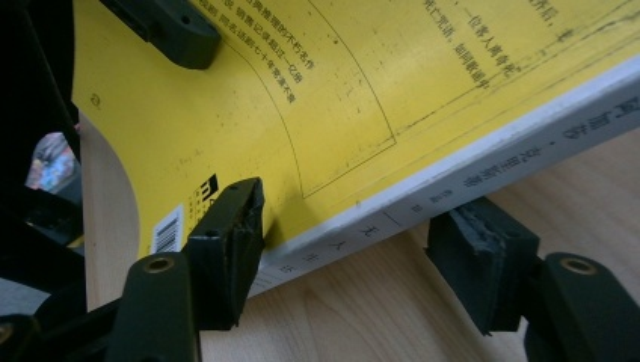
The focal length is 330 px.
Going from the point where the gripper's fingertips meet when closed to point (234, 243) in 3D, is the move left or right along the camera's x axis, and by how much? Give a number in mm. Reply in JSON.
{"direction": "left", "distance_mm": 28}

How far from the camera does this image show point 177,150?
0.171 metres

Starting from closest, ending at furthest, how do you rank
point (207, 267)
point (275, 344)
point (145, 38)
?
1. point (207, 267)
2. point (145, 38)
3. point (275, 344)

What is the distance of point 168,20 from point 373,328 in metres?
0.141

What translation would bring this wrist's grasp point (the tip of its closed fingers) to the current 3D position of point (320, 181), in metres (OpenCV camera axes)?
(-0.008, -0.006, 0.000)

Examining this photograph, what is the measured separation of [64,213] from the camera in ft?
4.236

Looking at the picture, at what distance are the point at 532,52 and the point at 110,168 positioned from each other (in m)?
0.283

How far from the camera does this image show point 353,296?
0.147 m

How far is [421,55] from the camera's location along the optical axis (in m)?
0.079

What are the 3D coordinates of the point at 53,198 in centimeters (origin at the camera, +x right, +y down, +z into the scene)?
(-103.7, 7.0, 127.0)

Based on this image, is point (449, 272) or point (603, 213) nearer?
point (449, 272)

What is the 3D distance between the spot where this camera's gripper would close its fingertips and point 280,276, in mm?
38

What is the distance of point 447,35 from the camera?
3.07 inches

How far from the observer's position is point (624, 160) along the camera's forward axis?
0.439 ft

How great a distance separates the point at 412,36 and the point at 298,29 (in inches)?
2.07

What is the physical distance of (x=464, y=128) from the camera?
2.77 inches

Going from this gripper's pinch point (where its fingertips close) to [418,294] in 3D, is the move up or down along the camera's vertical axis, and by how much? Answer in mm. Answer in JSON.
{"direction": "down", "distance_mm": 42}

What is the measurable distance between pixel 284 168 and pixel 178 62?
5.6 centimetres

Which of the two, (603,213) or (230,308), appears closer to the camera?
(230,308)

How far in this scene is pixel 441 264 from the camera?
8.5 cm

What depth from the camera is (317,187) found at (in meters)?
0.112

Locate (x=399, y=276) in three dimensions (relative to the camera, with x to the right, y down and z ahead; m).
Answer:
(0.035, 0.042, 0.144)

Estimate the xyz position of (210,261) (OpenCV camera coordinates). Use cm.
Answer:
(-2.2, 1.7, 6.8)

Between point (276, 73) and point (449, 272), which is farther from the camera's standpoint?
point (276, 73)

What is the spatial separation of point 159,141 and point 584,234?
0.660ft

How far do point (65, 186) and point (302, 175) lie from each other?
162.8 centimetres

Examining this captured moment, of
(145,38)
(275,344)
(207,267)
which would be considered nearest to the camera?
(207,267)
